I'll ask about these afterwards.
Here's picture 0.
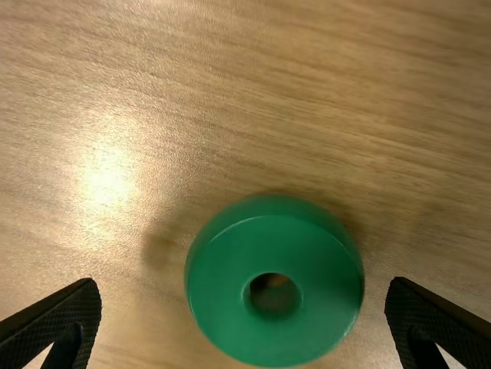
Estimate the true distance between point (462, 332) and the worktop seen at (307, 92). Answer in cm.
7.4 cm

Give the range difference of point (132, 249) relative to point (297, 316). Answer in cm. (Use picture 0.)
2.2 cm

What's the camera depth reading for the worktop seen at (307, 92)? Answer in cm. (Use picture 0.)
9.6 cm

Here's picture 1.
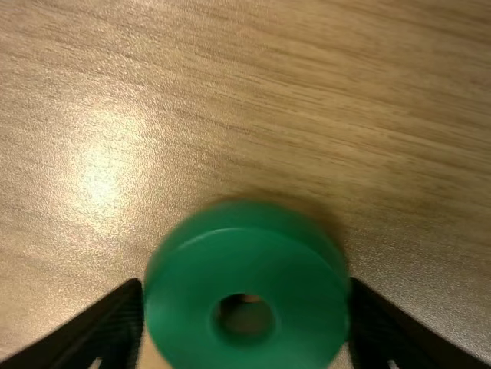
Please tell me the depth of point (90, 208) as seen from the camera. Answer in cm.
9.4 cm

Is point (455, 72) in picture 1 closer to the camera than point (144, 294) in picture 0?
yes

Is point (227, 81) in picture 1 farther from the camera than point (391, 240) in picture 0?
no

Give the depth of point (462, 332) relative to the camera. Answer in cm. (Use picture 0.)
6.2 cm

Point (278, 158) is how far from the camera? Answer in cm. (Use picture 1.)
8.6 cm

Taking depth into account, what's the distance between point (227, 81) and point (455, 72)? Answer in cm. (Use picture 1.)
6.0 cm

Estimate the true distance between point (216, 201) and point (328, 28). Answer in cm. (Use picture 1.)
5.6 cm

